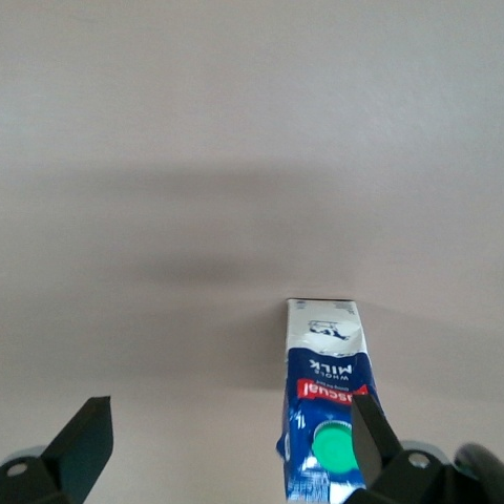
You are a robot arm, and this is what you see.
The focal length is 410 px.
Distance of the green cap from the gripper fingertips?
=> 5.9 inches
